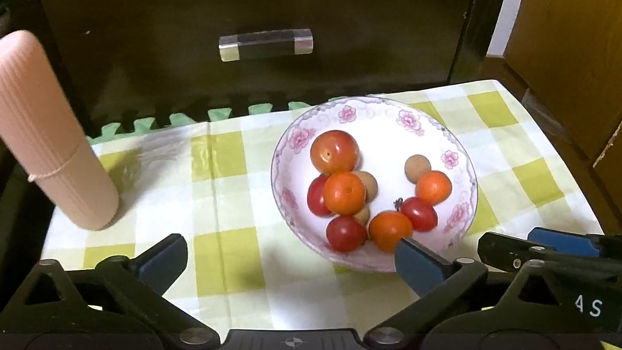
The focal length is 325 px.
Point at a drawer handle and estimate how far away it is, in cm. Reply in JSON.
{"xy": [266, 44], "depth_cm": 29.0}
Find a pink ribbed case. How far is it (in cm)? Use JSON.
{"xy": [42, 132], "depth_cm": 16.9}
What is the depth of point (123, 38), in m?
0.274
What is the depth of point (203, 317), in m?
0.222
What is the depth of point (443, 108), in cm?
35.2
